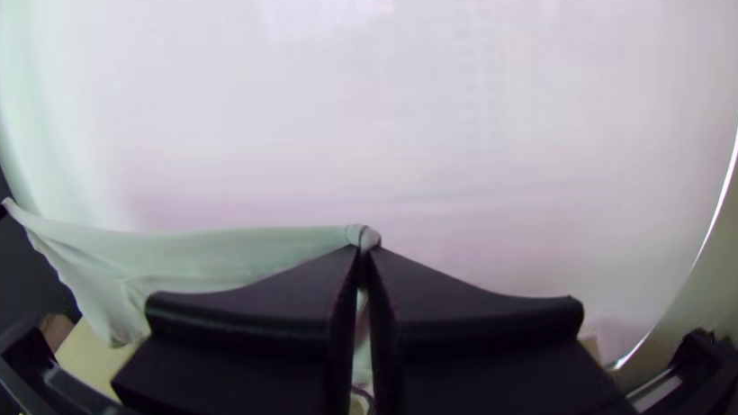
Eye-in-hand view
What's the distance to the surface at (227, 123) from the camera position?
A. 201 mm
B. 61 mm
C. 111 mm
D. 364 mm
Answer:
D
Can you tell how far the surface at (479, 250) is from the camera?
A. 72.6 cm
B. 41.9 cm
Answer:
B
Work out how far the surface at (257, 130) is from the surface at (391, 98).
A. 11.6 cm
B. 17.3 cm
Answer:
B
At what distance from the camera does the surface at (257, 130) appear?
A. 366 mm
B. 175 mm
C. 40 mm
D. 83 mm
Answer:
A
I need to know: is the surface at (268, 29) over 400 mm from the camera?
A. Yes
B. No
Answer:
B
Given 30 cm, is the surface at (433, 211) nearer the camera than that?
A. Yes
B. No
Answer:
B
